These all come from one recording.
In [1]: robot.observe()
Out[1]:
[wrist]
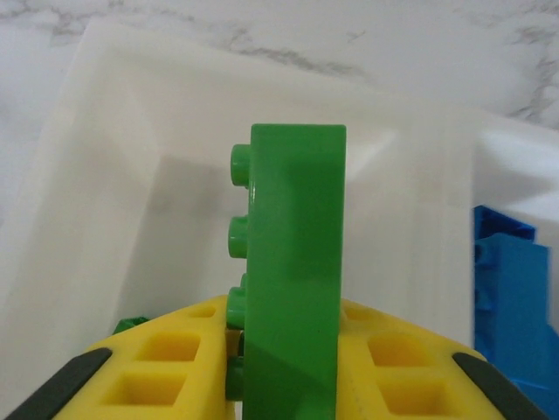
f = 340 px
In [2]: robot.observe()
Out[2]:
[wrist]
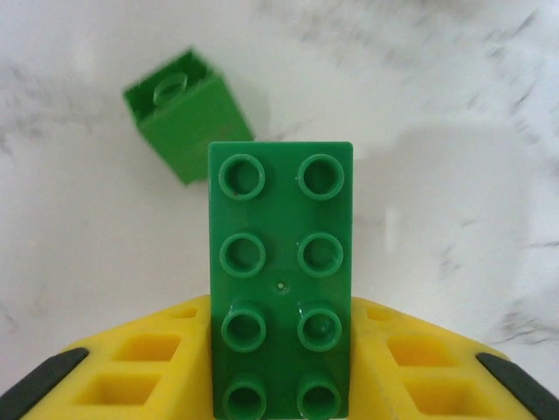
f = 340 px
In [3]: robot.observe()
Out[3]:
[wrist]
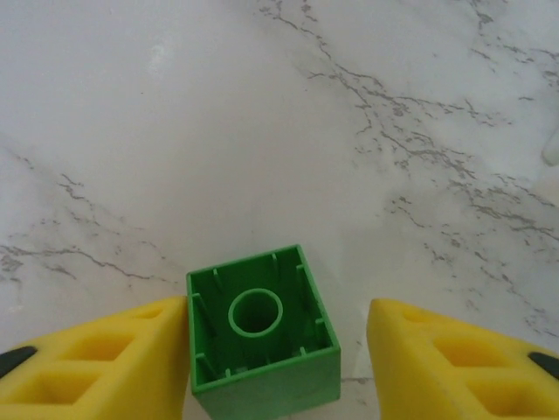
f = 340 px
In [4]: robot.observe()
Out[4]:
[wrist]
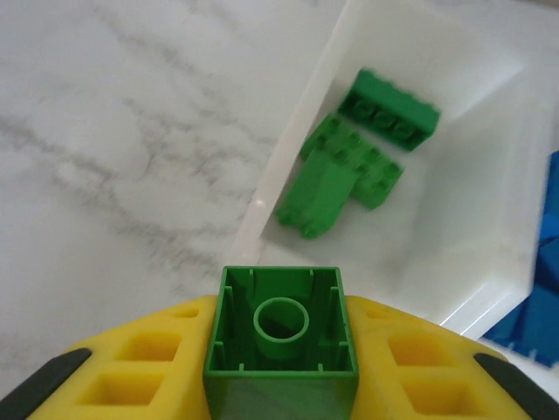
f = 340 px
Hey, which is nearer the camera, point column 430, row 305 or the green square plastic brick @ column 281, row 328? green square plastic brick @ column 281, row 328
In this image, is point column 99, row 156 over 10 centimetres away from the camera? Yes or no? yes
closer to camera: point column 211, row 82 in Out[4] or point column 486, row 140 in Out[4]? point column 486, row 140 in Out[4]
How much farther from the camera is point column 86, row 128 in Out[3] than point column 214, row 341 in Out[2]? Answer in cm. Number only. 2.8
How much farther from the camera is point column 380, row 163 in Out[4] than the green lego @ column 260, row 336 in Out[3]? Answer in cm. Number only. 14.8
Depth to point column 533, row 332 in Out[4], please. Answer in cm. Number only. 19.9
